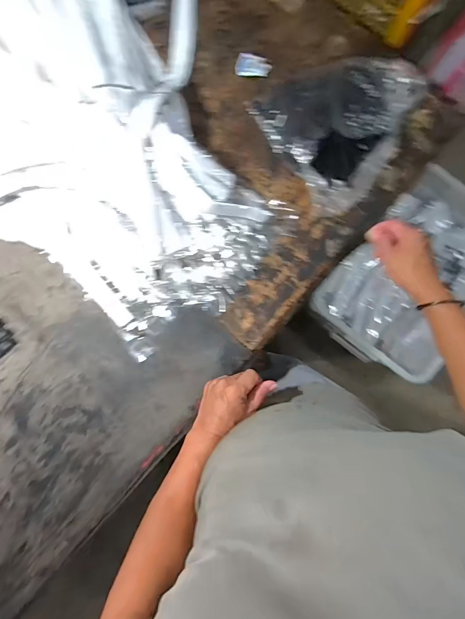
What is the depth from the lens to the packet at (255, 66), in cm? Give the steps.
Edges: (235, 63), (271, 68)
Physical size across the line of sight ≈ 6.9 cm
Size in the image = √((271 − 235)² + (68 − 63)²) = 36 px
Focal length ≈ 330 px
Depth = focal length × physical size ÷ size in the image = 330 × 6.9 ÷ 36 = 63.2 cm
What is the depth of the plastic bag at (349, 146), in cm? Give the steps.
Edges: (286, 162), (418, 69)
Physical size across the line of sight ≈ 28.5 cm
Size in the image = √((418 − 286)² + (162 − 69)²) = 161 px
Depth = focal length × physical size ÷ size in the image = 330 × 28.5 ÷ 161 = 58.4 cm
